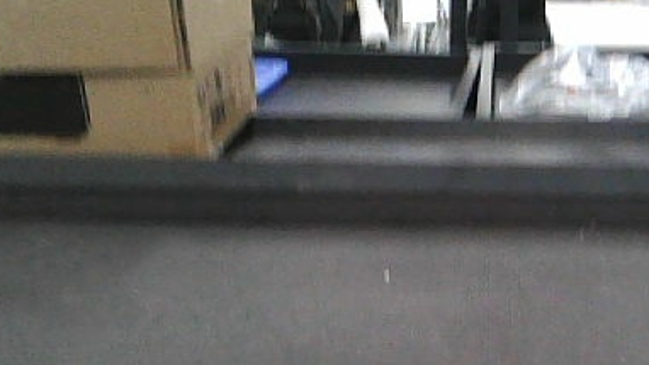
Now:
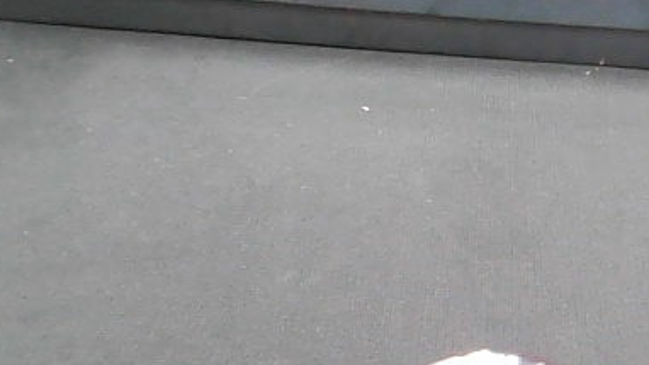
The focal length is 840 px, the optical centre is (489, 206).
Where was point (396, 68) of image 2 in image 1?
[412, 241]
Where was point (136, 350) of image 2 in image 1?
out of view
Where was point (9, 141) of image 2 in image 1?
[79, 323]
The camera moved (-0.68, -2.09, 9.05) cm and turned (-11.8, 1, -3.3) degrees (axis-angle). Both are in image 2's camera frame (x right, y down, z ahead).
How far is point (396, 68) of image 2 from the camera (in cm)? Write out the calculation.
In image 1: (412, 241)
Lens distortion: small
With the camera's turn undone = (412, 241) rotated by (11.8, -1, 3.3) degrees = (399, 62)
Shift in y = 62 - 68 = -6 px, too small to triangulate
Depth ≈ 75.7 cm
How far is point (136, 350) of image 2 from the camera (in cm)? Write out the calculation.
In image 1: out of view, so can't triangulate
Depth ≈ 45.4 cm
